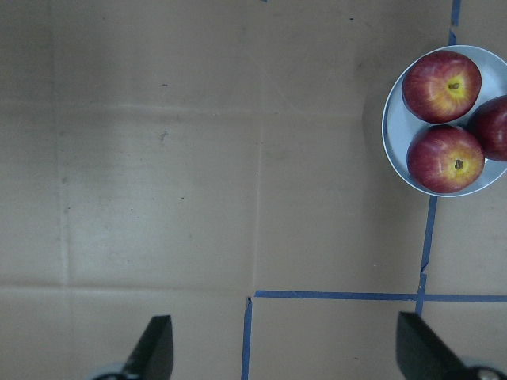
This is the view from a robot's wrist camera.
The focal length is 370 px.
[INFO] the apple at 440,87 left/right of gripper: right
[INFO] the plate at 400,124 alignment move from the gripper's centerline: right 168 millimeters, then up 112 millimeters
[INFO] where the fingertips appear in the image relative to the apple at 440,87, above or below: below
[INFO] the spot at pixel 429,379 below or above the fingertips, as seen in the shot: below
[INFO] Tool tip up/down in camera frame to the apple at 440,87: up
